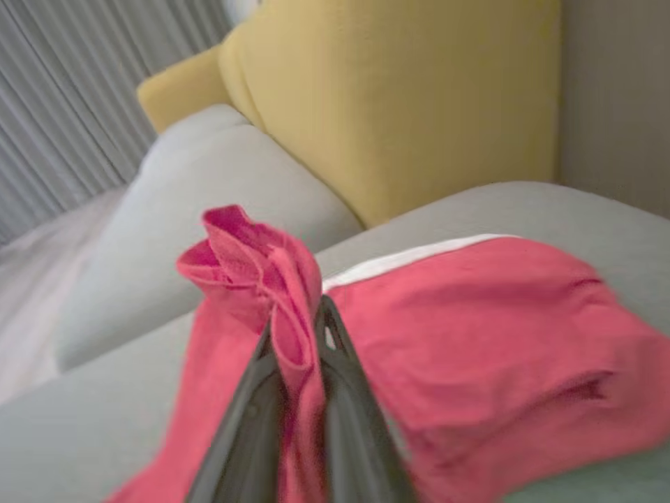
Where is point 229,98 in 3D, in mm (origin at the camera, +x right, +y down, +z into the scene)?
(-730, -1057, 2408)

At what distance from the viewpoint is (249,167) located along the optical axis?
0.810 metres

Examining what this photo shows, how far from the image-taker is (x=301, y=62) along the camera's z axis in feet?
1.864

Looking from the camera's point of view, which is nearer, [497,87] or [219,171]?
[497,87]

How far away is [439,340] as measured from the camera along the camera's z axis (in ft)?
0.649

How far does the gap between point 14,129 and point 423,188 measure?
3.763 metres

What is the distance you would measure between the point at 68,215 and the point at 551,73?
3628 millimetres

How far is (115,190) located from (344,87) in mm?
3407

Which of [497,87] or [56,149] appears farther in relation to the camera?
[56,149]

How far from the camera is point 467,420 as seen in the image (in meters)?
0.156

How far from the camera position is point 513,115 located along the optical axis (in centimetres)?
50.0

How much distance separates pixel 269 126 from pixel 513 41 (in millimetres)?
902

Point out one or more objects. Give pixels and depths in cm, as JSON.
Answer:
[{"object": "garment", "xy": [481, 327], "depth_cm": 20.1}]

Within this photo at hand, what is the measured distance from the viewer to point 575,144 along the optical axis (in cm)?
54.0

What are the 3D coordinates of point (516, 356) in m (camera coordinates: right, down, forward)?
(0.089, 0.052, 0.174)

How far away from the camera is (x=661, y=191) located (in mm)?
463

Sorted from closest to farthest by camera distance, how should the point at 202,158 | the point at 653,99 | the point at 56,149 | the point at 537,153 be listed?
the point at 653,99 → the point at 537,153 → the point at 202,158 → the point at 56,149

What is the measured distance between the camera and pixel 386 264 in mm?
262
